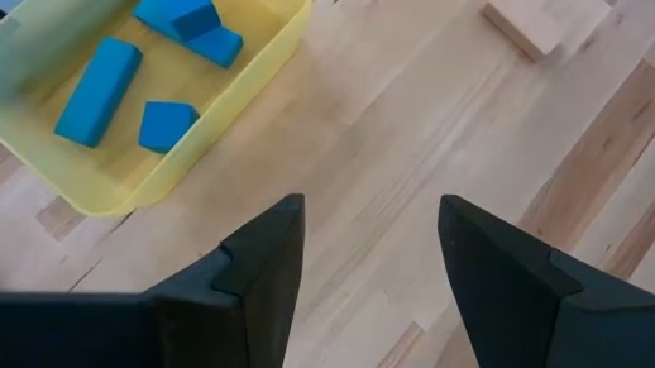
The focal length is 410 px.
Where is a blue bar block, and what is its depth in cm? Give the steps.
Location: (87, 115)
Edges: (74, 140), (125, 41)
Apparent span = √((125 - 74)² + (140 - 41)²) = 111 px
Physical span ≈ 7.4 cm
Depth = focal length · physical span / apparent span = 410 · 7.4 / 111 = 27.3 cm
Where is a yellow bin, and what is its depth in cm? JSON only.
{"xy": [12, 81], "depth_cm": 25.7}
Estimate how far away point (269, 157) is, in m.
0.29
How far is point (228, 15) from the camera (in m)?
0.31
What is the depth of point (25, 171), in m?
0.28
